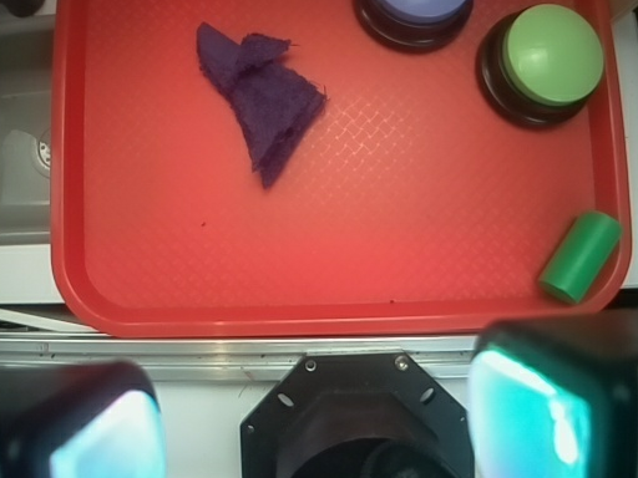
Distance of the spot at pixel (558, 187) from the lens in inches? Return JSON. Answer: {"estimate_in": 11.8}
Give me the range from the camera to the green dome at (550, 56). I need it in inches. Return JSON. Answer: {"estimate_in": 10.6}
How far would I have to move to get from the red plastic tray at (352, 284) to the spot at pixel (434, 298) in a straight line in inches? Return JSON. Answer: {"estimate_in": 2.4}
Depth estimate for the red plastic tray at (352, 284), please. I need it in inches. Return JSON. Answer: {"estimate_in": 11.4}
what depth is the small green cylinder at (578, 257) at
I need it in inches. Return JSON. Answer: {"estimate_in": 10.8}
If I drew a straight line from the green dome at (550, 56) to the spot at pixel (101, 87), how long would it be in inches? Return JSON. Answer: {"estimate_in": 12.5}
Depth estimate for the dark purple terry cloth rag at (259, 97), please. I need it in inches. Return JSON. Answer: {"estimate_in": 11.0}
